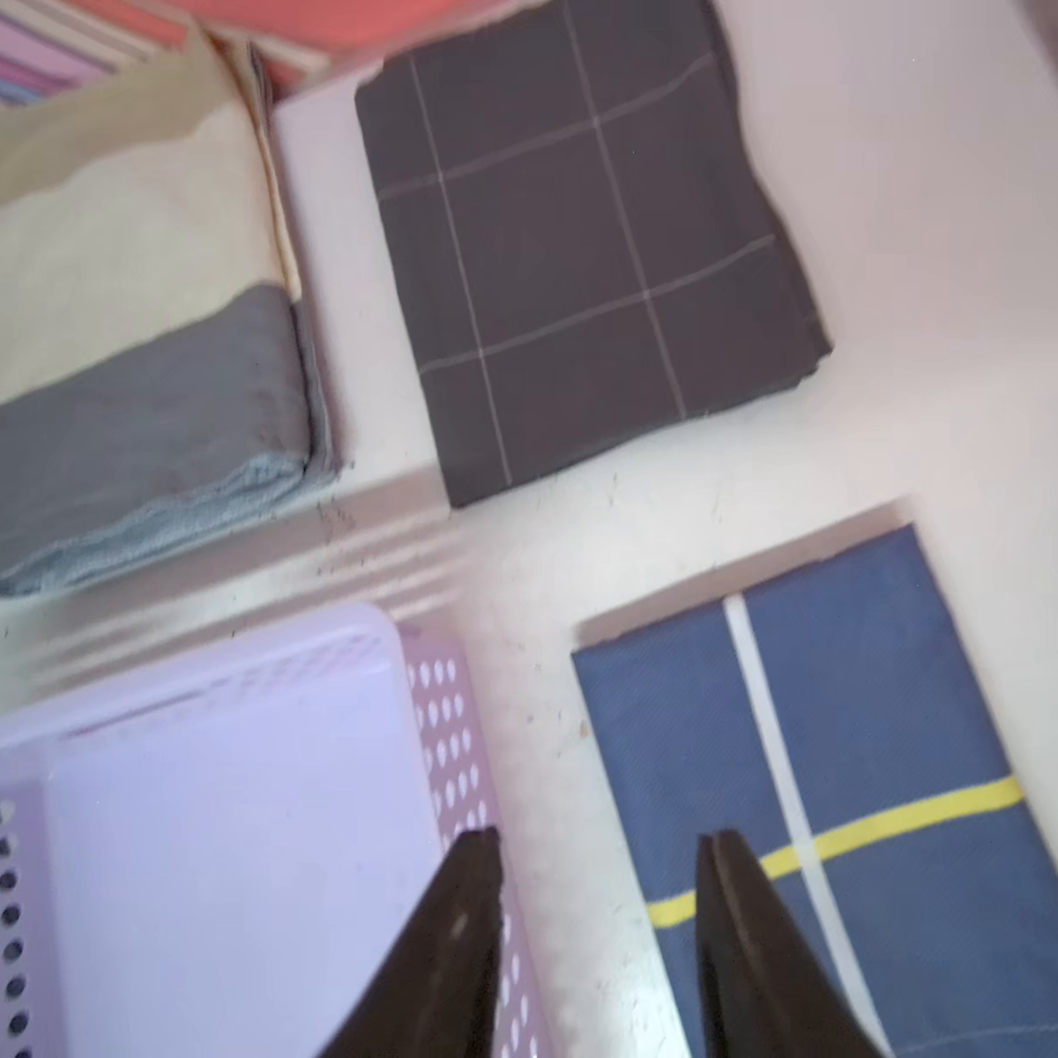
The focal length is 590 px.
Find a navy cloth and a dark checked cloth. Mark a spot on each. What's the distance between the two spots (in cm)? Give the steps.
Navy cloth: pixel (971, 945), depth ≈ 23.4 cm
Dark checked cloth: pixel (607, 299), depth ≈ 30.2 cm
Gap across the image ≈ 30.0 cm
Depth gap = 30.2 − 23.4 = 6.8 cm
Straight-line distance = √(gap across the image² + depth gap²) = √(30.0² + 6.8²) = 30.8 cm
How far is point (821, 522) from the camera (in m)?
0.281
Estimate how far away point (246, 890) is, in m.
0.286
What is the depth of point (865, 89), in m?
0.316
